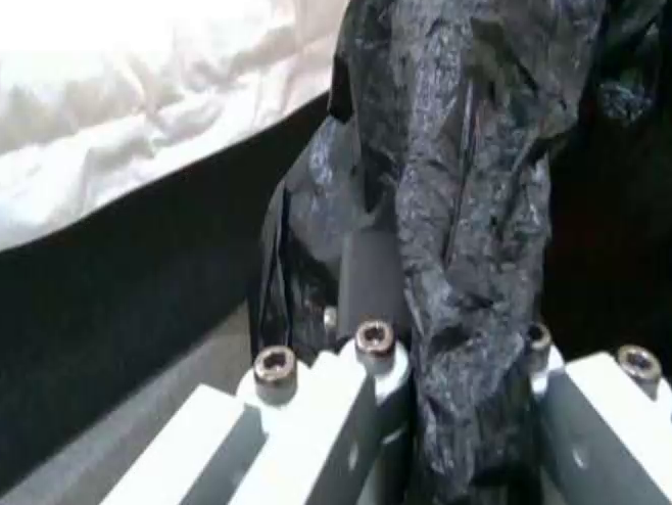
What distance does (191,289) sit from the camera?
0.424 meters

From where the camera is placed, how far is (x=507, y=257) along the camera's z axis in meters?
0.094

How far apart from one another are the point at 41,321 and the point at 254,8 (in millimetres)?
218

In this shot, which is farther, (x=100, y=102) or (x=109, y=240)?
(x=109, y=240)

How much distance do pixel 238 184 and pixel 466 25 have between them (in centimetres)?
37.0

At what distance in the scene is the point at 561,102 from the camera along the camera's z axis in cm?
10.3

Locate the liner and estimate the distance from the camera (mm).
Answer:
(478, 163), 98 mm

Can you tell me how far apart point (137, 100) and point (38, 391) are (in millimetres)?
149

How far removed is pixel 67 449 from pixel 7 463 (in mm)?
36

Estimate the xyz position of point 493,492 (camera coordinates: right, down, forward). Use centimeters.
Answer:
(2.7, 3.1, 8.5)

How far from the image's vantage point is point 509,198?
9.6 cm

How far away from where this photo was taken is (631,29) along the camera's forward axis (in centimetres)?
14.1

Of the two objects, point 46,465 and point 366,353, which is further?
point 46,465

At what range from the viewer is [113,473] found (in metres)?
0.362

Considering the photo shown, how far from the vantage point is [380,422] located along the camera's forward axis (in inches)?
3.74

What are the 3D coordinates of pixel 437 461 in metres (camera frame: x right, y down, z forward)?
(0.018, 0.027, 0.086)

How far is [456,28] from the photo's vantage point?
0.102 meters

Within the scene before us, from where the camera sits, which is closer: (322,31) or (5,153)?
(5,153)
